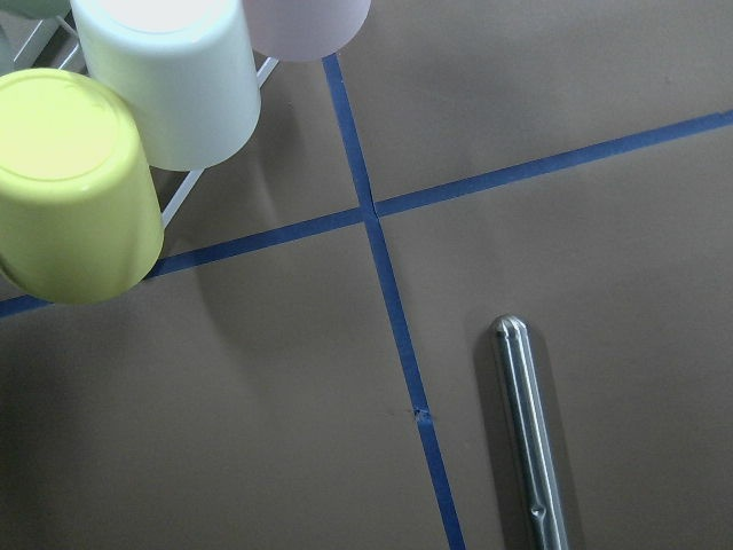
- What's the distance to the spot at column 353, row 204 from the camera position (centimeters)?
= 33.6
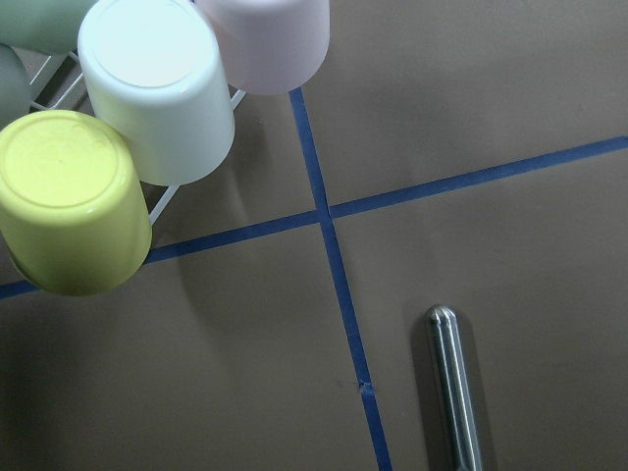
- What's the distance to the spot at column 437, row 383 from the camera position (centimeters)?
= 33.4
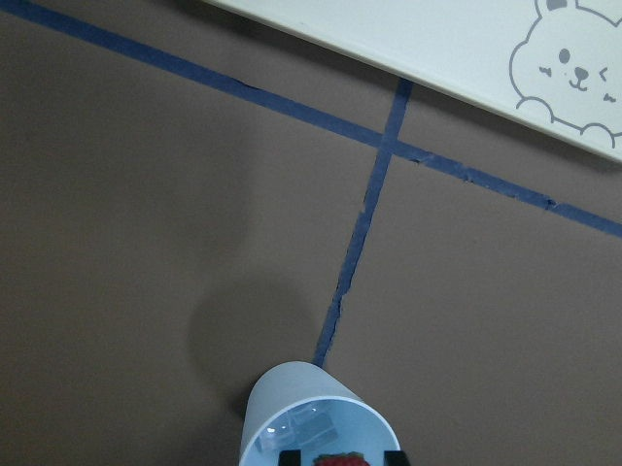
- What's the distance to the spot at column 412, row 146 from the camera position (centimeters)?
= 29.3
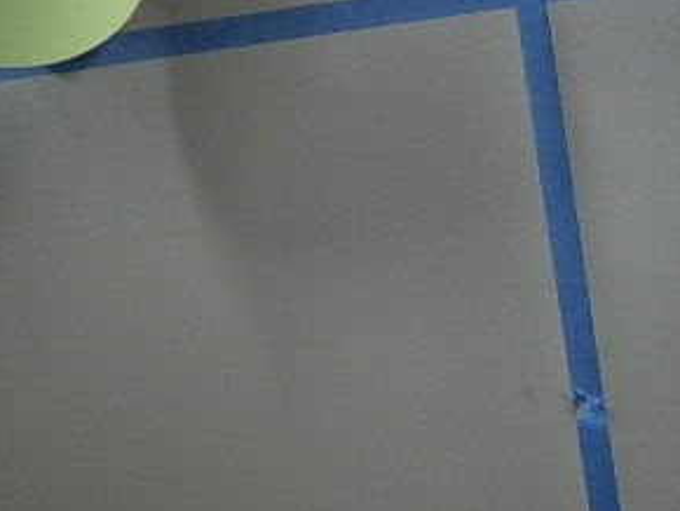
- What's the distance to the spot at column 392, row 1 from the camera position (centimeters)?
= 33.9
